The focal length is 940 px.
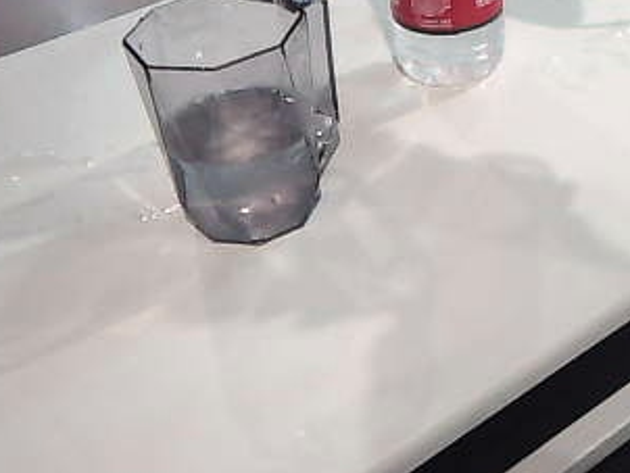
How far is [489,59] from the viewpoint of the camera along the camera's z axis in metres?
0.544

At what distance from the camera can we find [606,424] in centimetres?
47.4

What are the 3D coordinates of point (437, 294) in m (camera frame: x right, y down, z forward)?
(0.053, 0.025, 0.413)

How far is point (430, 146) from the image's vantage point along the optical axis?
49.9 centimetres

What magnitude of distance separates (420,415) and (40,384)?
0.159 m

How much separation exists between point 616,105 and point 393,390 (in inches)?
9.01

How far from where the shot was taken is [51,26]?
2.244 meters

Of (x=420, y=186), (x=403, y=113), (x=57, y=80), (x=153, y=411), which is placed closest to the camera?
(x=153, y=411)

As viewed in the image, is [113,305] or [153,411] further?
[113,305]

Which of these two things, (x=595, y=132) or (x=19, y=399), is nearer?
(x=19, y=399)

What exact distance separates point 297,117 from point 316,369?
4.47 inches

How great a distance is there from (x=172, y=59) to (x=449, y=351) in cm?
17.9

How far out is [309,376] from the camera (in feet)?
1.275

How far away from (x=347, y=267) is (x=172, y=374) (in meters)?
0.091

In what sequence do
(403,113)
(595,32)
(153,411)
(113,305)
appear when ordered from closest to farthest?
(153,411)
(113,305)
(403,113)
(595,32)

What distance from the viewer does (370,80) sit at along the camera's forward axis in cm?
56.3

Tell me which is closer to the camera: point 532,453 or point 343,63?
point 532,453

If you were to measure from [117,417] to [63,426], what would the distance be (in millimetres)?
21

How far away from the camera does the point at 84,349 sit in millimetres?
421

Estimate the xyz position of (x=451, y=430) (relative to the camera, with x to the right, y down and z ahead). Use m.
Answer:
(0.052, 0.073, 0.361)

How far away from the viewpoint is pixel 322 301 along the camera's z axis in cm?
42.1

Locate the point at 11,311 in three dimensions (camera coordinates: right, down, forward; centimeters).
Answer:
(-13.7, 3.3, 44.8)

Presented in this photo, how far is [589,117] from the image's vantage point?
1.636 feet
